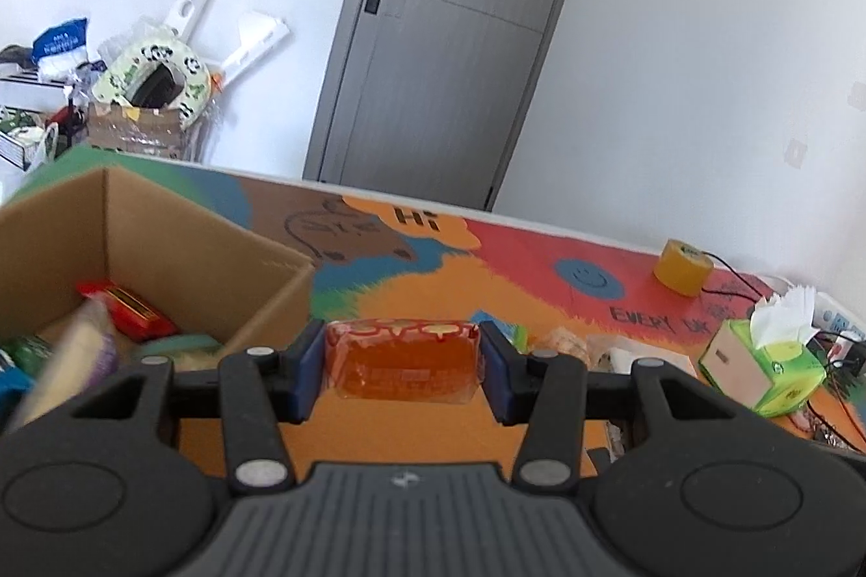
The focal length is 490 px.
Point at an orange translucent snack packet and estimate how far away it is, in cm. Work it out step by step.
Pixel: (374, 358)
Endpoints: (400, 400), (404, 319)
Span in pixels = sqrt((404 - 400)^2 + (400 - 319)^2) = 81 px
Actual span ≈ 2.3 cm
Depth = focal length * actual span / span in pixels = 490 * 2.3 / 81 = 13.9 cm
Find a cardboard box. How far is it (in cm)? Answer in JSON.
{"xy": [2, 276], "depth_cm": 18.6}
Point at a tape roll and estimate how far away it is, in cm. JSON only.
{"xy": [685, 268], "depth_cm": 56.9}
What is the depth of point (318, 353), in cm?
12.3
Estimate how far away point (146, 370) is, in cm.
8.7
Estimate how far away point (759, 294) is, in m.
0.658
